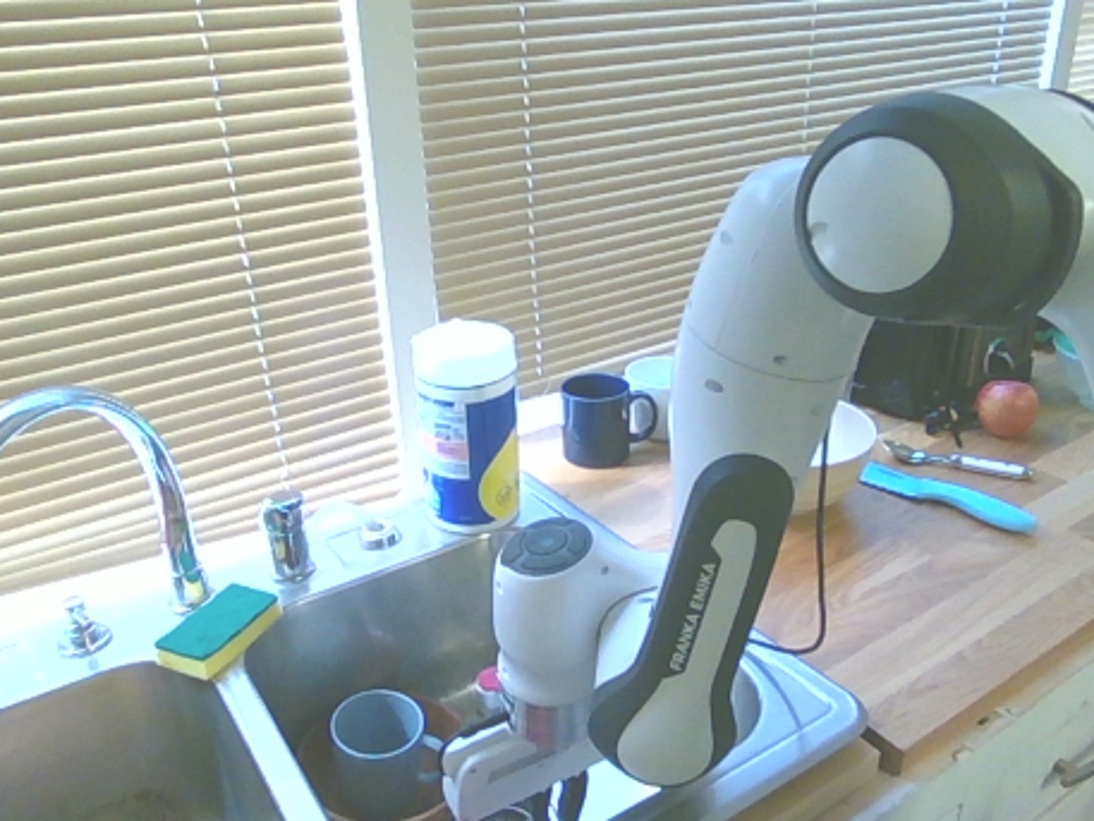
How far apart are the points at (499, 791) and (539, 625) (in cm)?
18.1
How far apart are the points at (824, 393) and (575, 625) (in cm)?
26.3
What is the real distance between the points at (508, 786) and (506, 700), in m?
0.085
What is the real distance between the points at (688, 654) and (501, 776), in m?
0.286
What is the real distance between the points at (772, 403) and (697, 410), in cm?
4.0
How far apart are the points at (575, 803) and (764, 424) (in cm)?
47.6
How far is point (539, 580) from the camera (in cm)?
67.6
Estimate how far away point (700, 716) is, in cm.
63.2
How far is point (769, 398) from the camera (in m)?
0.527
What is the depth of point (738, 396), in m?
0.525
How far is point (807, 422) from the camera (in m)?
0.540
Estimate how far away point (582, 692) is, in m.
0.602
